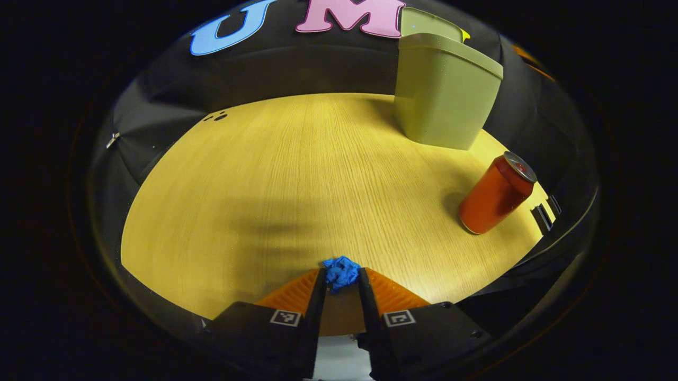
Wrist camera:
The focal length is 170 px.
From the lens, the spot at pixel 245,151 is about 28.8 centimeters away.
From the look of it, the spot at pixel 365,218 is 19.7 centimeters from the camera.
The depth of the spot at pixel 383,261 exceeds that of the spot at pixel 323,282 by 5.8 centimeters.
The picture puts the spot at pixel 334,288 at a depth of 11.2 centimeters.
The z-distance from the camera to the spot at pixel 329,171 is 24.9 centimeters.
